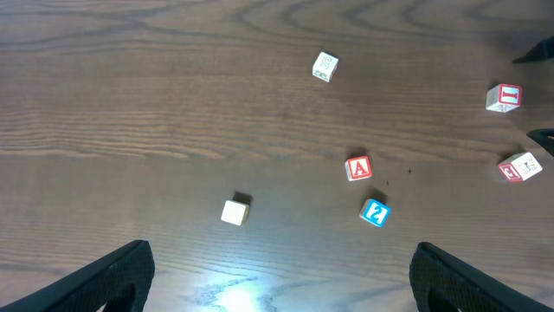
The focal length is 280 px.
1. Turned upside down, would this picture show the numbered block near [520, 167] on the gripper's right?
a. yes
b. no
b. no
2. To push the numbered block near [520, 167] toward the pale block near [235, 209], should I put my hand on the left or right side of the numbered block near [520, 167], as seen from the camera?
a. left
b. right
b. right
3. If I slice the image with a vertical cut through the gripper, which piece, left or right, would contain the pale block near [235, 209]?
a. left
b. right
a. left
